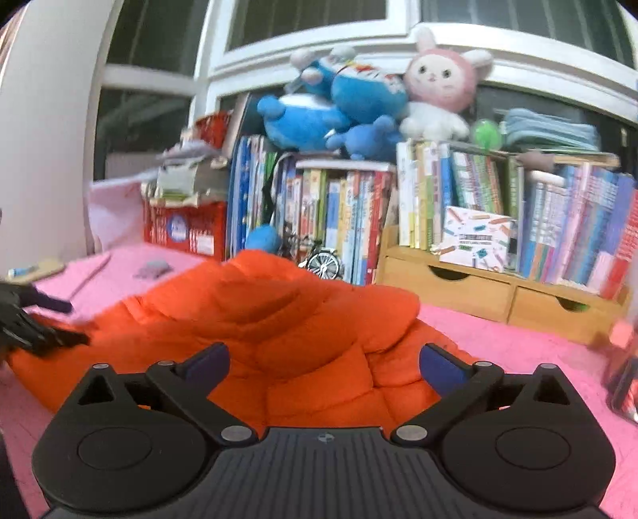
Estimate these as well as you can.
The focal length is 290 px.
Operator: What distance is the spot at pixel (150, 109) from the camera at?
Robot: The spot at pixel (150, 109) appears at a camera distance of 713 millimeters.
Operator: the spot at pixel (348, 104) vs the spot at pixel (148, 148), which is further away
Robot: Of the spot at pixel (348, 104) and the spot at pixel (148, 148), the camera is farther from the spot at pixel (148, 148).
Operator: Who's closer to the camera, the spot at pixel (484, 338) or the spot at pixel (203, 199)?
Robot: Between the spot at pixel (484, 338) and the spot at pixel (203, 199), the one closer to the camera is the spot at pixel (484, 338).
Operator: What depth would a depth sensor at the camera report for the spot at pixel (494, 303)?
Robot: From where the picture was taken, the spot at pixel (494, 303) is about 434 millimeters away.
Operator: Is the spot at pixel (533, 242) out past 170 millimeters from the camera?
Robot: yes
